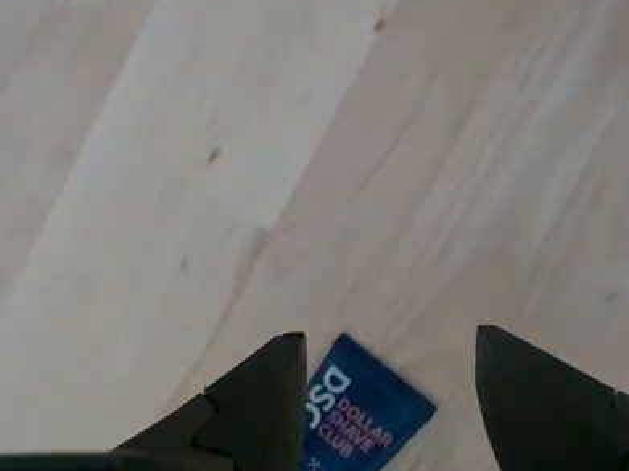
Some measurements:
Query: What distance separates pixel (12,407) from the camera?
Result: ~23 centimeters
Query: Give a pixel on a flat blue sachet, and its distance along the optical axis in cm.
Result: (361,425), 20 centimeters
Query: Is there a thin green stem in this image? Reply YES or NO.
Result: NO
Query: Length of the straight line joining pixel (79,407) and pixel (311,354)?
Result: ~10 centimeters
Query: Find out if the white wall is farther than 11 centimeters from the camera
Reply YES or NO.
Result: I don't see the white wall anywhere in the frame.
